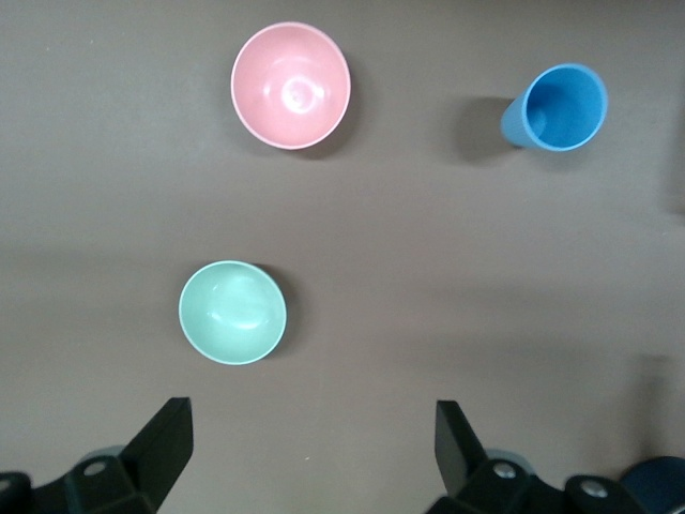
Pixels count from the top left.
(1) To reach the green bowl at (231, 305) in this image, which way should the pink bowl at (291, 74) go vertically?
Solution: Down.
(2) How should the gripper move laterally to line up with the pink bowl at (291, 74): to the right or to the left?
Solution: Left.
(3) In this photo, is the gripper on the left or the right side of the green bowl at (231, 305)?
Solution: Right.
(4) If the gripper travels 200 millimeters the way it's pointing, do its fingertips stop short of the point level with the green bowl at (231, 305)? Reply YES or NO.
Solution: YES.
